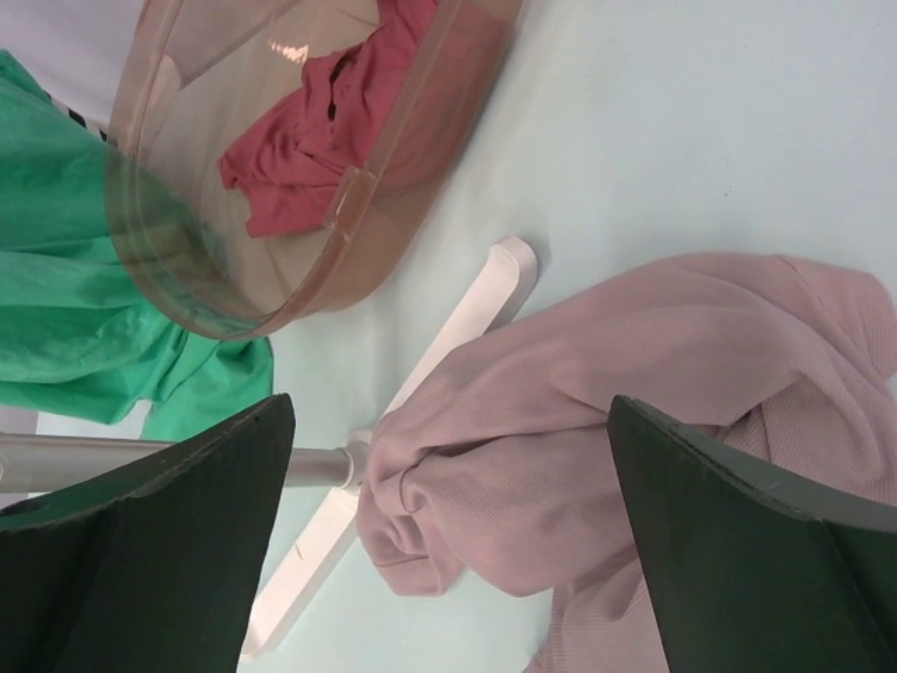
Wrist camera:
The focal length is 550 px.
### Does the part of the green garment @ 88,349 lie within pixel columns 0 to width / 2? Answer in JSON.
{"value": "yes"}

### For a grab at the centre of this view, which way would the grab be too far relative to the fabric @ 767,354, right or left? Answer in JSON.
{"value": "left"}

